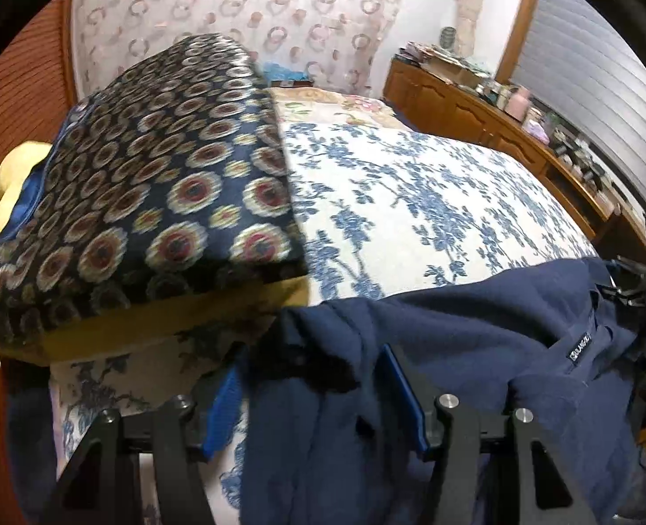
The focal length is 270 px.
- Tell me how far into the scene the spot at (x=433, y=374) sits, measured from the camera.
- 11.3 centimeters, roughly.
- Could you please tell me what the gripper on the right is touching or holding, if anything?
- The gripper on the right appears to be touching or holding a navy blue piece of clothing.
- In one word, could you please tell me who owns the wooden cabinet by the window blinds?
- Unknown
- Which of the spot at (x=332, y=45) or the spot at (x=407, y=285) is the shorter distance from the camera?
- The closer one is the spot at (x=407, y=285).
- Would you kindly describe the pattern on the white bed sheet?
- The white sheet has a blue floral pattern with leafy branches.
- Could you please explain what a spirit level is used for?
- A spirit level is used to check whether a surface is perfectly horizontal or vertical.
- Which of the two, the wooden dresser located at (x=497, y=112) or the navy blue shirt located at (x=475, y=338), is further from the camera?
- The wooden dresser is more distant.
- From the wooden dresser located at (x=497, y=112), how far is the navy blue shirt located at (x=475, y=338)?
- They're about 167.3 centimeters apart.
